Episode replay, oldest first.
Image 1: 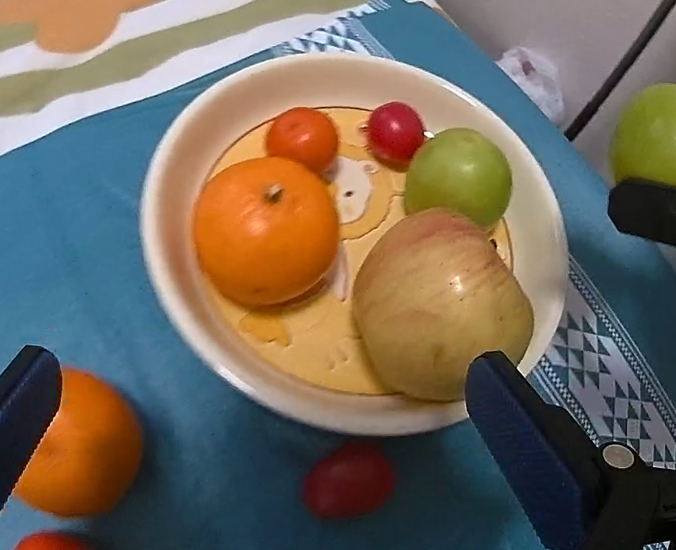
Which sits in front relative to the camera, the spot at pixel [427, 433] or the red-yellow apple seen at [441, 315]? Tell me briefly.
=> Going with the red-yellow apple seen at [441, 315].
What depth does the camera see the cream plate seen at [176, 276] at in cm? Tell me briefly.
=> Around 17.9cm.
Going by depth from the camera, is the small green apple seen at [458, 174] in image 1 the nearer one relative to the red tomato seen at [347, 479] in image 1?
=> no
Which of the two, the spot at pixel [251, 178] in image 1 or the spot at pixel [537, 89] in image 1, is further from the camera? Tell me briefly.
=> The spot at pixel [537, 89] in image 1.
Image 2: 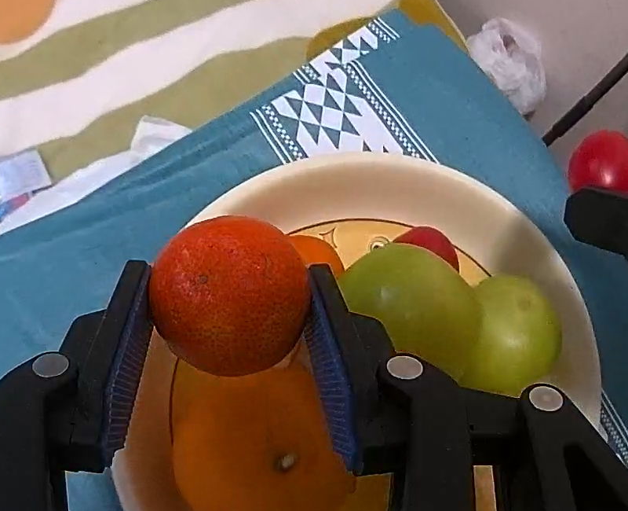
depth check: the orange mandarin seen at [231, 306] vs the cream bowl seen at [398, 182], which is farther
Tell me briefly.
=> The cream bowl is the farther one.
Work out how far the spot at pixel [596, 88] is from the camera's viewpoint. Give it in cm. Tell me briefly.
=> Close to 48.6cm.
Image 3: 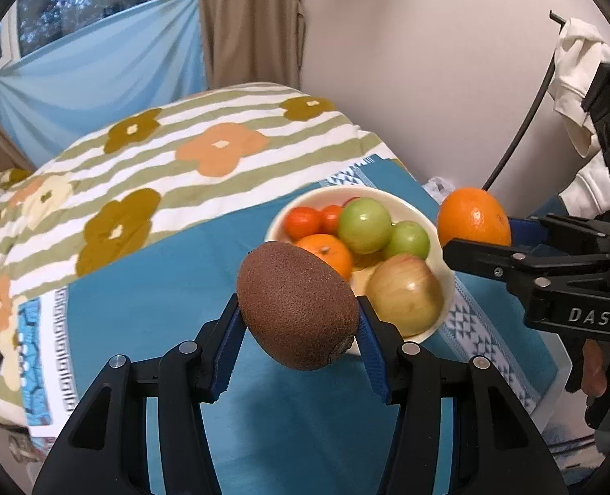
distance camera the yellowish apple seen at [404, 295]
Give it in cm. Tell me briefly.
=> Maybe 17.4cm.
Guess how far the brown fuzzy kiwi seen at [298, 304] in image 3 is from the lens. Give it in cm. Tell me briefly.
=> I'd say 9.3cm.
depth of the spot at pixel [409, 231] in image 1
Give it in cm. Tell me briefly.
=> Around 16.7cm.
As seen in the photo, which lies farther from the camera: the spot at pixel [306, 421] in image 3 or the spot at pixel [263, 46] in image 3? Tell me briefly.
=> the spot at pixel [263, 46] in image 3
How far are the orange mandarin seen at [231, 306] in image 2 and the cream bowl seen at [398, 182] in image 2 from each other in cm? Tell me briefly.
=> Estimated: 12.4cm.
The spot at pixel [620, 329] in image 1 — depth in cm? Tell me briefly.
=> Close to 24.4cm.
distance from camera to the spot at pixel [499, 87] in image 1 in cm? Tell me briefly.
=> Looks like 30.3cm.
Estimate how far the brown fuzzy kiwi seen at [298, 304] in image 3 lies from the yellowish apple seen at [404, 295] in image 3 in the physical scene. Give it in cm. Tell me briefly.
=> Just about 11.2cm.
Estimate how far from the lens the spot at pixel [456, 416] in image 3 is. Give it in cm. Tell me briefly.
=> Maybe 5.7cm.
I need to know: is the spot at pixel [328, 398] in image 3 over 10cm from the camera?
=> yes
